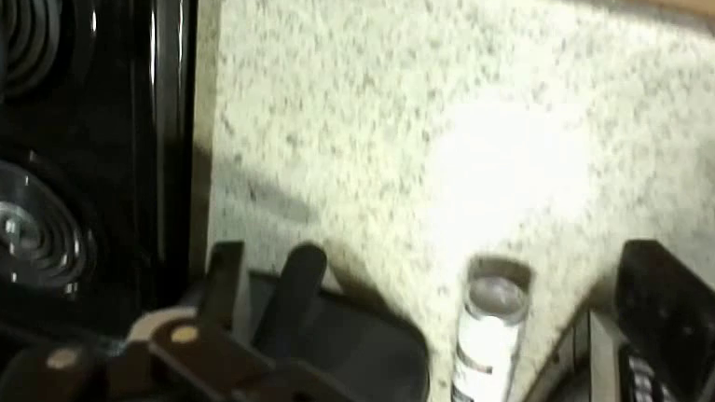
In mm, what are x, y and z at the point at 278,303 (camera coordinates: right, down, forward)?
(-69, 88, 582)

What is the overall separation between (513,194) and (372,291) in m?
0.166

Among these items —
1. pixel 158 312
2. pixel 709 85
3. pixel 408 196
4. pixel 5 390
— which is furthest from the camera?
pixel 158 312

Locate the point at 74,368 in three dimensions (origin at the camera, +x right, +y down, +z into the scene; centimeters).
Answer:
(-4.3, 2.5, 10.1)

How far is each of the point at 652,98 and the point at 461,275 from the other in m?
0.212

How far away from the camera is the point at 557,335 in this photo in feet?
2.036

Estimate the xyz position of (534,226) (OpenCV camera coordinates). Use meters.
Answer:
(0.139, 0.020, 0.550)

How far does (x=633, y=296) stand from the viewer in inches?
6.28

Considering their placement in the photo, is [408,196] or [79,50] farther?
[408,196]

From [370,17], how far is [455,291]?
10.18 inches

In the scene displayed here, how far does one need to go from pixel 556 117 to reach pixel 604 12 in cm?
7.9

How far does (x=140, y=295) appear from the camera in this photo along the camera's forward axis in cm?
63.6

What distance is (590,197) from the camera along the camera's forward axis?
0.523m

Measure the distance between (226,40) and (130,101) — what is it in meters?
0.088

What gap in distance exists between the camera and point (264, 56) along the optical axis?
0.514 metres

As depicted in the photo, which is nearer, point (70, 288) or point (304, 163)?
point (304, 163)

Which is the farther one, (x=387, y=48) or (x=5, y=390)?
(x=387, y=48)

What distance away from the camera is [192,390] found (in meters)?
0.101

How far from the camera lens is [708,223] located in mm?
517

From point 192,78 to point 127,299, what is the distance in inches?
9.18

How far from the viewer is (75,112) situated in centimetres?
52.7

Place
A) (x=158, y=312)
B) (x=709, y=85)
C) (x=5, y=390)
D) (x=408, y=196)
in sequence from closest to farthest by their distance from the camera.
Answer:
(x=5, y=390) < (x=709, y=85) < (x=408, y=196) < (x=158, y=312)

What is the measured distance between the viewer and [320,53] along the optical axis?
0.501 metres
